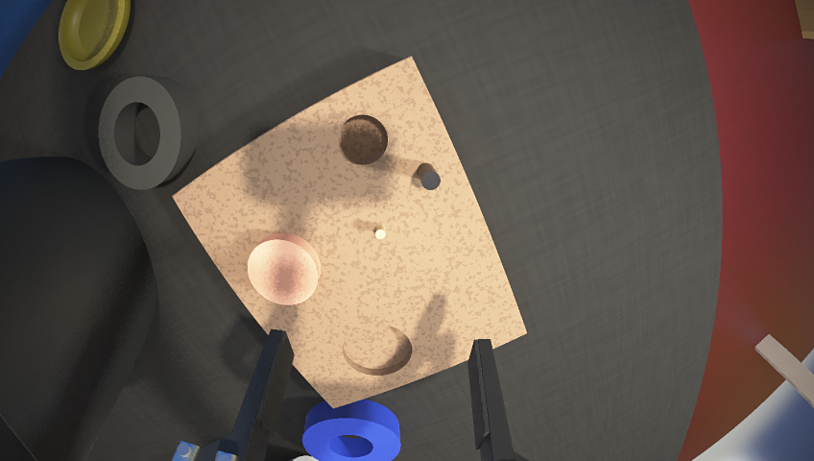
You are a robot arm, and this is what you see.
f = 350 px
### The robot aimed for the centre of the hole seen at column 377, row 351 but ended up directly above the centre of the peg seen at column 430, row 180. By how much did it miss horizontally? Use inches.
4.1

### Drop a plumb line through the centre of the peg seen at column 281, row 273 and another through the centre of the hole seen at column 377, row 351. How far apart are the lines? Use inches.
2.8

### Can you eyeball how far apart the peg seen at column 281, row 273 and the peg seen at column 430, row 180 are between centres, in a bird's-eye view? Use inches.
3.2

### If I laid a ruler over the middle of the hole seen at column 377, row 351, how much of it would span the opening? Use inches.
1.6

